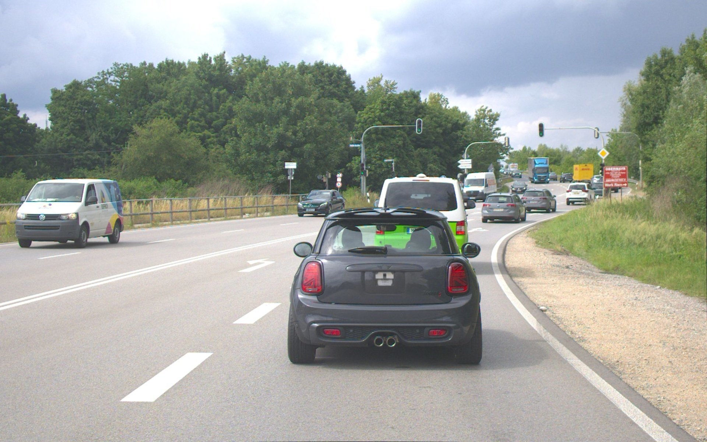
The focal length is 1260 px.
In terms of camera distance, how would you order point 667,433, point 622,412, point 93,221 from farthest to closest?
1. point 93,221
2. point 622,412
3. point 667,433

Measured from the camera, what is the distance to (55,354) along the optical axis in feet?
39.7

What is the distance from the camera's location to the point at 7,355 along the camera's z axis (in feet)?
39.5

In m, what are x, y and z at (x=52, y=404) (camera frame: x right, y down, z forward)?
(-2.17, 1.36, 9.19)

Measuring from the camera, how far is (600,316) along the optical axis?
673 inches

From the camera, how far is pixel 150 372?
35.7ft

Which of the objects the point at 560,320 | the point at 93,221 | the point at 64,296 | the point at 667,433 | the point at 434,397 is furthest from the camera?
the point at 93,221

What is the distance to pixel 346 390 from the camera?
32.5ft

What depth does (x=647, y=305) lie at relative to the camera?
19277 mm

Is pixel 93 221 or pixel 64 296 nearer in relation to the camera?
pixel 64 296

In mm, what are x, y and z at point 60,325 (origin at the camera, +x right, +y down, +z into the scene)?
(-3449, 1284, 14973)

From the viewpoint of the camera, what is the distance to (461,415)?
8865 mm

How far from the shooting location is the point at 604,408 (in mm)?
9089

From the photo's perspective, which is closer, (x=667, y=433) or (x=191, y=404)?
(x=667, y=433)

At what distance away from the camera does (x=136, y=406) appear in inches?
360

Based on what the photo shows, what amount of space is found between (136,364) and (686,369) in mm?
5193

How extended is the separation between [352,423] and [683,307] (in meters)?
12.4

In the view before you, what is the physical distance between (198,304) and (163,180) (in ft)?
201

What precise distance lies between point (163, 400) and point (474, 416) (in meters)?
2.34

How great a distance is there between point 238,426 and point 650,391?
3903 mm

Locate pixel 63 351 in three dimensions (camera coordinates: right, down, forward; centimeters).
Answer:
(-284, 132, 1245)

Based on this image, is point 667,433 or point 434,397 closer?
point 667,433

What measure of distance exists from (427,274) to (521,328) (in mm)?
4559
